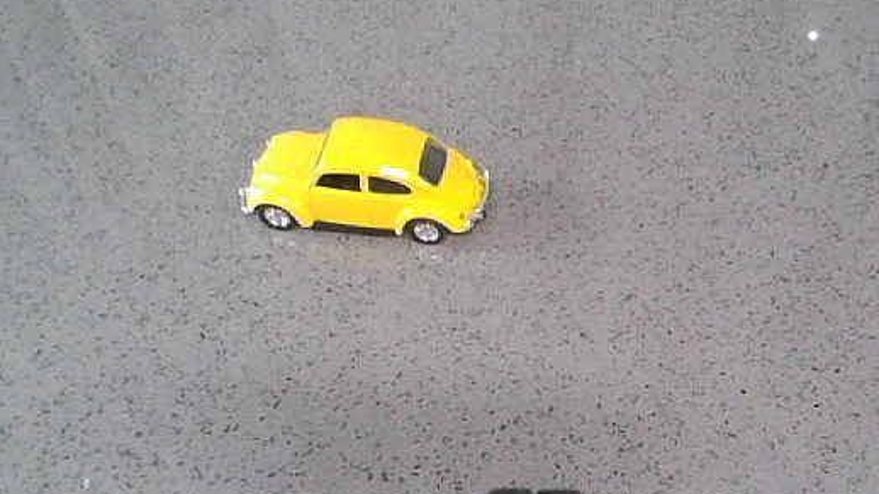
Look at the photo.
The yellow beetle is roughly 4.8 centimeters across.
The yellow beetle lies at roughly 35.9 centimeters from the camera.
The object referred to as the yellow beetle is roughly 10.5 centimeters long.
